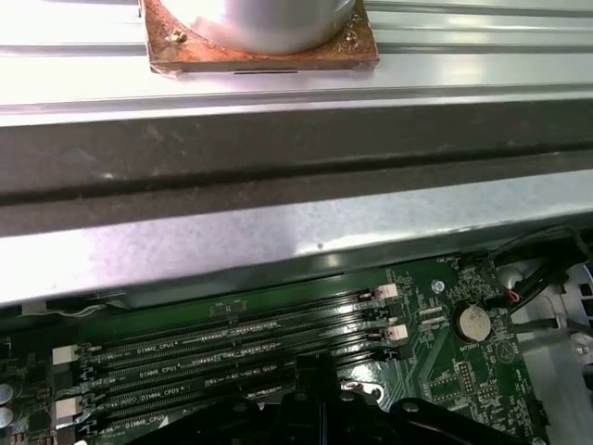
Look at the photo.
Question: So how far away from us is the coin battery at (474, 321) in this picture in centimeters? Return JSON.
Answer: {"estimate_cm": 20.5}

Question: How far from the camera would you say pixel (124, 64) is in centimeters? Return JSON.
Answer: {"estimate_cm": 22.8}

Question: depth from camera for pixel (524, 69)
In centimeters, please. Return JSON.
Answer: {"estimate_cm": 30.8}

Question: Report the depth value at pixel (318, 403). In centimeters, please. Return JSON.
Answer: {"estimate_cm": 10.4}

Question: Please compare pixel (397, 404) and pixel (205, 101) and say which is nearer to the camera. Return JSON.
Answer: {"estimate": "pixel (397, 404)"}

